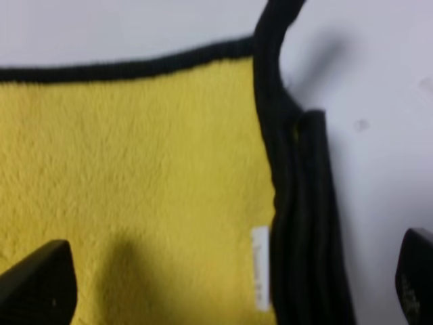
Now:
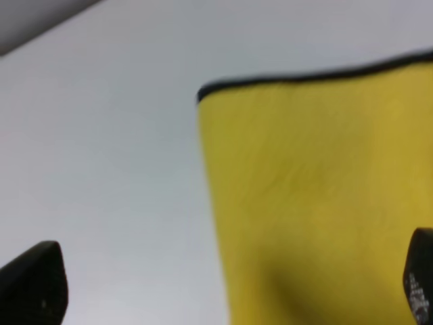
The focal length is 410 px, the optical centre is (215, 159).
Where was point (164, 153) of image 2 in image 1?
out of view
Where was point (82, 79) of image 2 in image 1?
out of view
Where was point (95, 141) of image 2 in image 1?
out of view
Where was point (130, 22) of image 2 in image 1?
out of view
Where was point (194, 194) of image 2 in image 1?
out of view
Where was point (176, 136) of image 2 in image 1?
out of view
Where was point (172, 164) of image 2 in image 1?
out of view
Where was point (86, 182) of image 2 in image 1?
out of view
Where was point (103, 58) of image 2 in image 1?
out of view
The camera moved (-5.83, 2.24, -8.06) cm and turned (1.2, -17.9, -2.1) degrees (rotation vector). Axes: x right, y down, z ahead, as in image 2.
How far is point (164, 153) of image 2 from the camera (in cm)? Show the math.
In image 1: out of view, so can't triangulate
Depth by eye ~ 30.9 cm
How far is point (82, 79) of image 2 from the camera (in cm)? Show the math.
In image 1: out of view, so can't triangulate
Depth by eye ~ 35.0 cm
